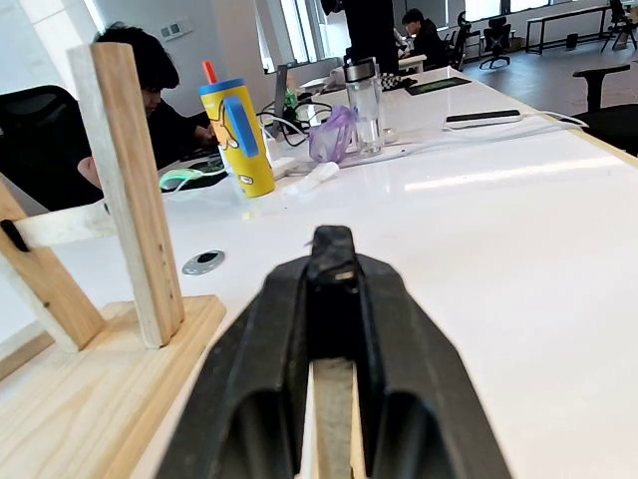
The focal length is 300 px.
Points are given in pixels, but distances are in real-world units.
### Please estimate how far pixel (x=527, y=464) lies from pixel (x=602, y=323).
About 4.8 inches.

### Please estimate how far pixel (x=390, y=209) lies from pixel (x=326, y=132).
About 11.7 inches.

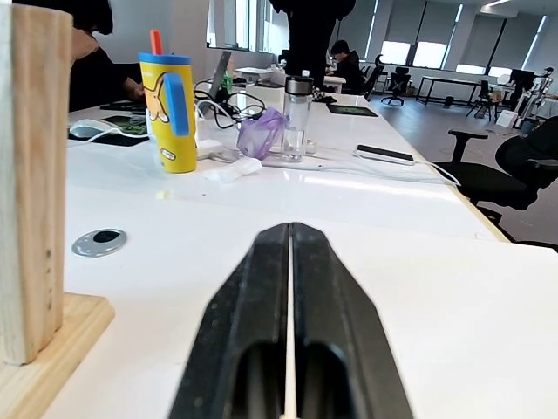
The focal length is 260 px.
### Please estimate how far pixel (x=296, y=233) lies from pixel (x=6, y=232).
About 6.3 inches.

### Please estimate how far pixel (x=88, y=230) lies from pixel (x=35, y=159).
About 8.4 inches.

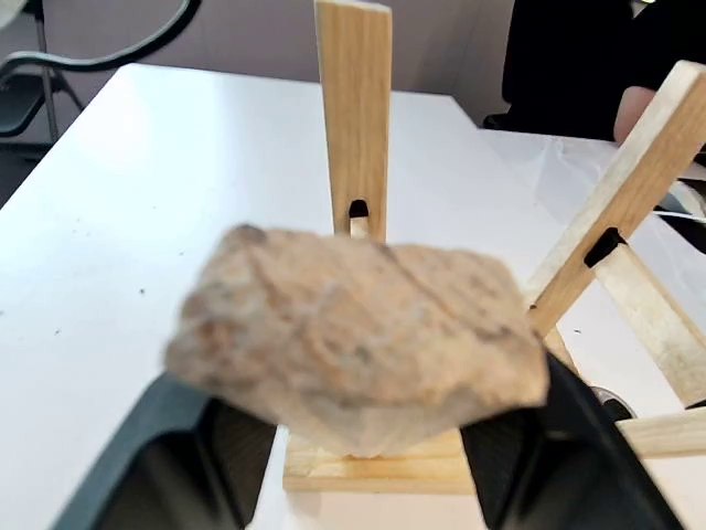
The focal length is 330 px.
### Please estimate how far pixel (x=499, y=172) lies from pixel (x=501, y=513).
About 23.7 inches.

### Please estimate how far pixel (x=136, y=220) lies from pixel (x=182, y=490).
About 15.4 inches.

